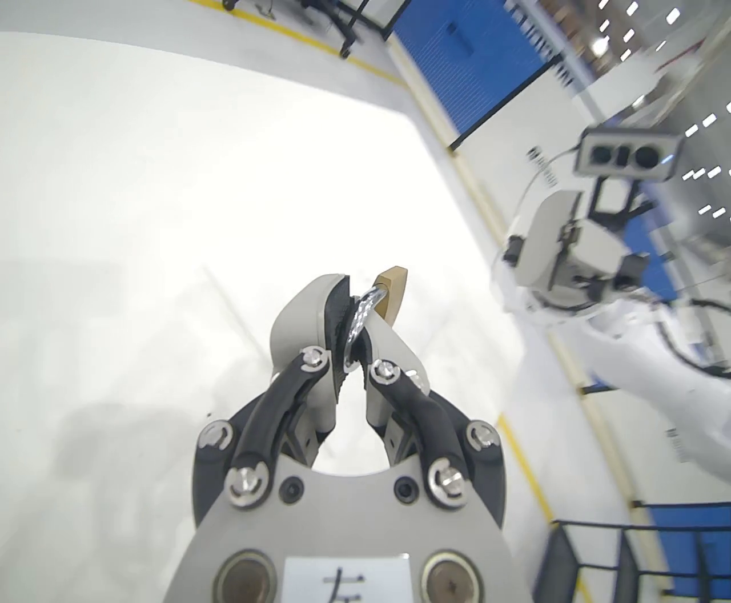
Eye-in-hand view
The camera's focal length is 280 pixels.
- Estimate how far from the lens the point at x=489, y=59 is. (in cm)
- 235.9cm
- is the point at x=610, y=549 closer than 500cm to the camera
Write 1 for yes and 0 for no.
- 1
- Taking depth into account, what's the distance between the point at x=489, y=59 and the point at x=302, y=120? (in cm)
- 311.8cm
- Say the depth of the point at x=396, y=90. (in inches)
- 98.6in
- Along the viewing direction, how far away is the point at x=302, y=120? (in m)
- 0.351m
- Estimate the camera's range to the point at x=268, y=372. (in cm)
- 22.1cm
